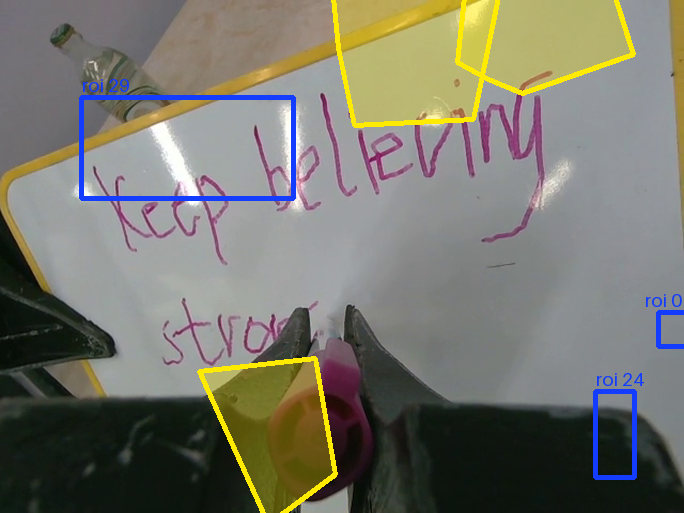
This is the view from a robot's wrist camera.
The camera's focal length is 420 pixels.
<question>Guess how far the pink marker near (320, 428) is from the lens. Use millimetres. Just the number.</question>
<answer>68</answer>
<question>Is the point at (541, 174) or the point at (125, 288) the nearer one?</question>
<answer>point at (541, 174)</answer>
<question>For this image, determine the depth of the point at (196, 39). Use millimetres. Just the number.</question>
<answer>657</answer>
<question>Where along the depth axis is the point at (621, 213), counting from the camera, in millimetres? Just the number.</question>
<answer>160</answer>
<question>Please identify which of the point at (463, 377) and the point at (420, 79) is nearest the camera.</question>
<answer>point at (420, 79)</answer>
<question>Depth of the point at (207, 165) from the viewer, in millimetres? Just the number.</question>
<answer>207</answer>
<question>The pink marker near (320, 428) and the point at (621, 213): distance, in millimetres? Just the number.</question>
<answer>151</answer>
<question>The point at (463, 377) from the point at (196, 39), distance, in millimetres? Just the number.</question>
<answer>674</answer>
